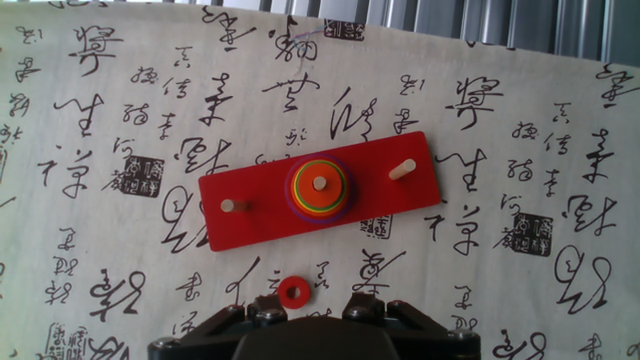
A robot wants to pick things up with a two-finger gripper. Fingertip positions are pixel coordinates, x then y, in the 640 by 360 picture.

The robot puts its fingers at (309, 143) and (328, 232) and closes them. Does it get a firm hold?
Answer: Yes

